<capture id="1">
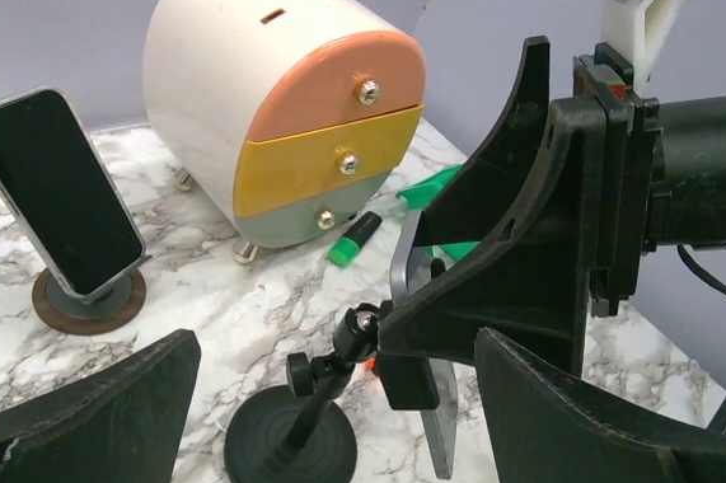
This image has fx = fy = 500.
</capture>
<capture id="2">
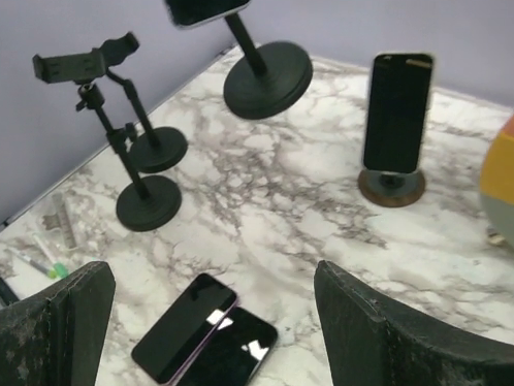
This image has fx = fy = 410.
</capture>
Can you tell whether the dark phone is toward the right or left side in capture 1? Left.
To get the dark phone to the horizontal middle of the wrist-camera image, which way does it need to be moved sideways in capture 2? Left.
